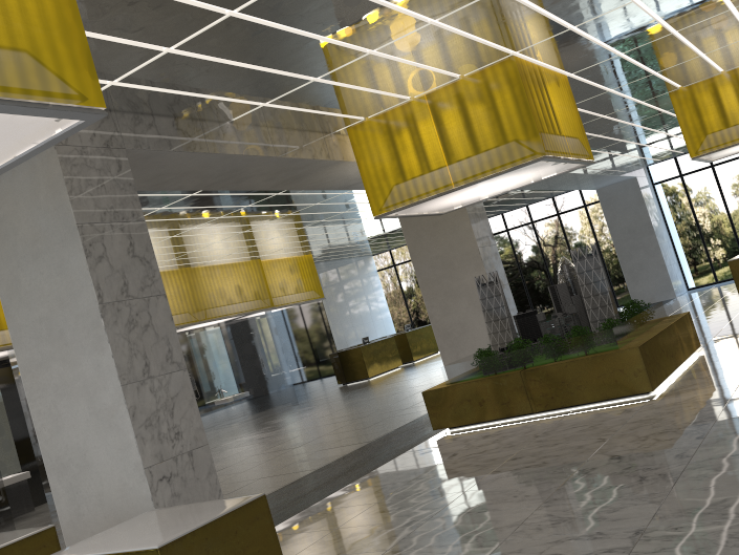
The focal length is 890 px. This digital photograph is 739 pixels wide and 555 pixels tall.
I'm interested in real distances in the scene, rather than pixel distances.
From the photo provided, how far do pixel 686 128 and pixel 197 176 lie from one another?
1522 centimetres

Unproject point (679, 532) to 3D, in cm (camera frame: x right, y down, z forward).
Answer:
(242, 209, 826)

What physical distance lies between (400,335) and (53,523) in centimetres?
2846

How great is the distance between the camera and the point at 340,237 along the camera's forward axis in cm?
3670

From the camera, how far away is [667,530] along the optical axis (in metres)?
8.39

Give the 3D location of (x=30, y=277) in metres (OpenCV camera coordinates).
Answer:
(-4.11, -0.03, 10.58)

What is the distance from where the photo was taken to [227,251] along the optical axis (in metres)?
30.0

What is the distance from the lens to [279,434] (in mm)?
25118

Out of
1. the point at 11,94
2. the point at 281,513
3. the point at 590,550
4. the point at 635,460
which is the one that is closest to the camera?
the point at 11,94

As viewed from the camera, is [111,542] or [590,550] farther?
[590,550]

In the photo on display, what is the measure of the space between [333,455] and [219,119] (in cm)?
746

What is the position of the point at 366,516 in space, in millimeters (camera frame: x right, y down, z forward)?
(-47, 2978, 11512)

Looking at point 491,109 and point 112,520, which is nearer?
point 112,520

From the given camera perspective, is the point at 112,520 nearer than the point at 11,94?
No

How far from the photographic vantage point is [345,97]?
15.0m

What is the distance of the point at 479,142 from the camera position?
54.0ft

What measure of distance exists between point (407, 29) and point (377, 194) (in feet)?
16.1

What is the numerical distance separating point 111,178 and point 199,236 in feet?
45.4

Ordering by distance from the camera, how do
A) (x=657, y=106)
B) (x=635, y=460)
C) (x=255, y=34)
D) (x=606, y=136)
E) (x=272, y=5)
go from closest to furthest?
(x=272, y=5), (x=255, y=34), (x=635, y=460), (x=657, y=106), (x=606, y=136)

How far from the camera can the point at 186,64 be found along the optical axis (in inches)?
426

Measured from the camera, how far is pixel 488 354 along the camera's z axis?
17745mm

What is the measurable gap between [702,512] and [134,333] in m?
5.96

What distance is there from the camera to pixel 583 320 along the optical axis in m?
20.1
